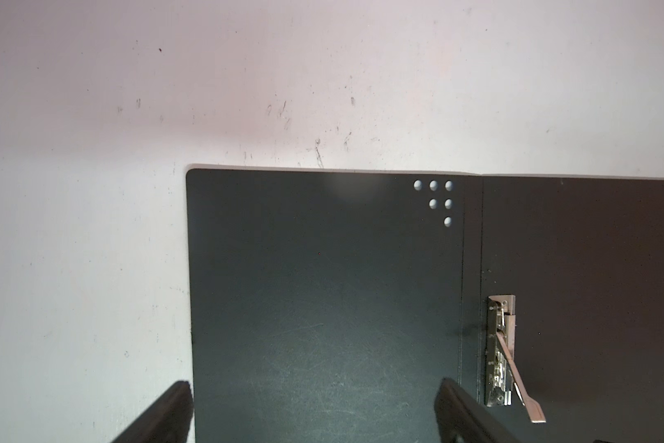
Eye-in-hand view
The sideways correction needed to align the end effector with the metal clip is 18.9 centimetres to the right.
The remaining forward travel before the fingers are even with the metal clip is 12.0 centimetres.
